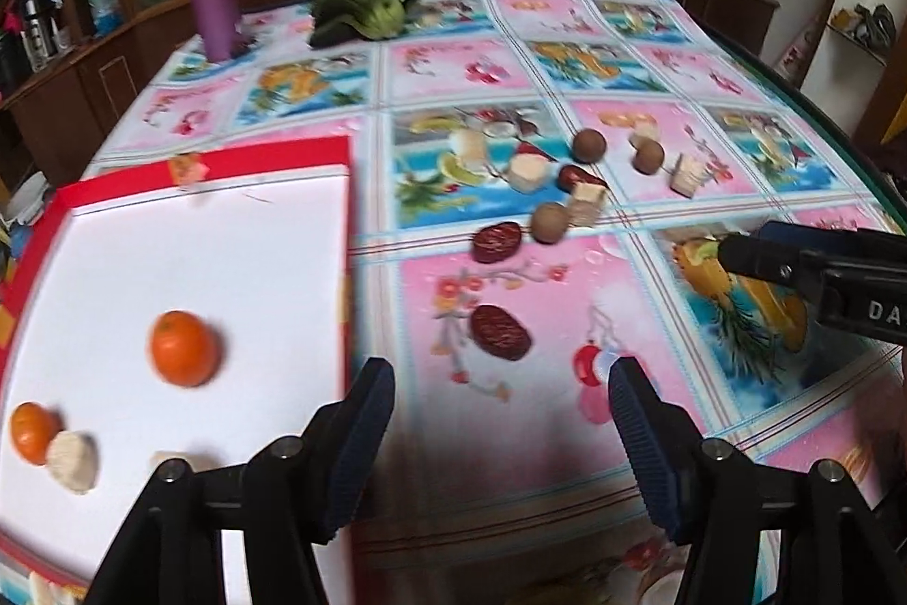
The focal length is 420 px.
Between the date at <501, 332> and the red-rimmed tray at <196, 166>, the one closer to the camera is the date.
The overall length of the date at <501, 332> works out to 0.029 m.
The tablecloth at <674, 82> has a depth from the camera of 0.379 m.
